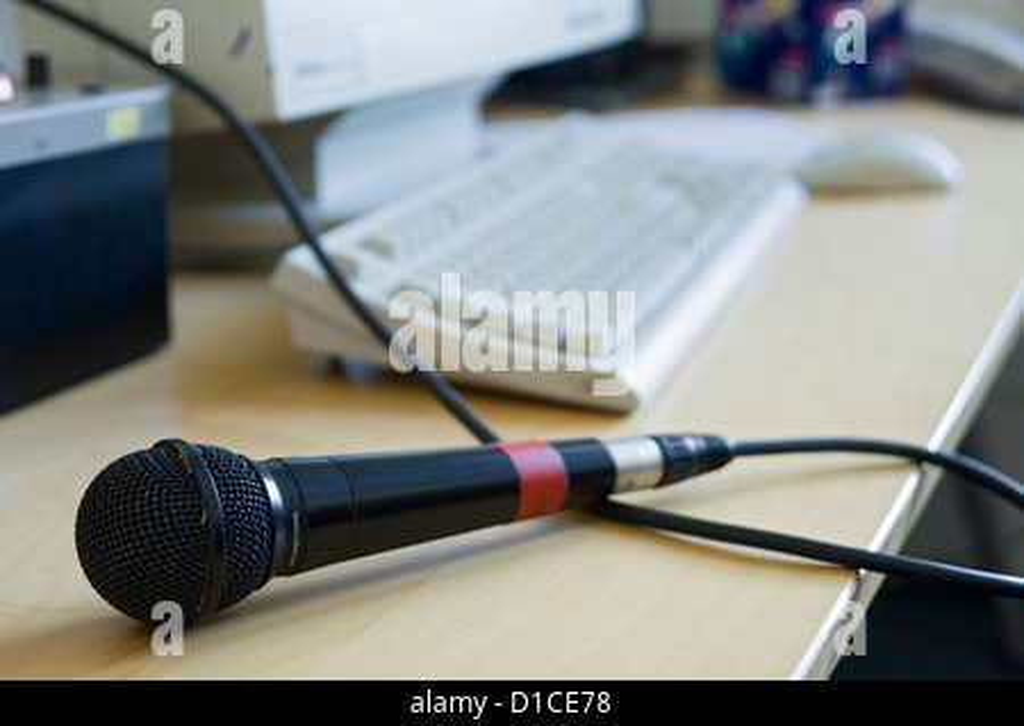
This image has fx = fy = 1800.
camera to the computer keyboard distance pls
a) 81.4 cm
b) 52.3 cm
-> a
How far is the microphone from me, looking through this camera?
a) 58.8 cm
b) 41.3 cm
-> a
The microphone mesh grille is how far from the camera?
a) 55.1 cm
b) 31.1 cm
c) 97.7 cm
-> a
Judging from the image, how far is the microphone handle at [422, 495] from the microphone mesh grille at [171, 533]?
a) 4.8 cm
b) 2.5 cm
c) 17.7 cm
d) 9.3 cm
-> d
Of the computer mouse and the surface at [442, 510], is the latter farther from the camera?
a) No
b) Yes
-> a
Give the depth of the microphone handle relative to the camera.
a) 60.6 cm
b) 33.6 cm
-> a
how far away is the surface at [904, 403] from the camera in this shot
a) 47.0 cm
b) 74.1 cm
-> b
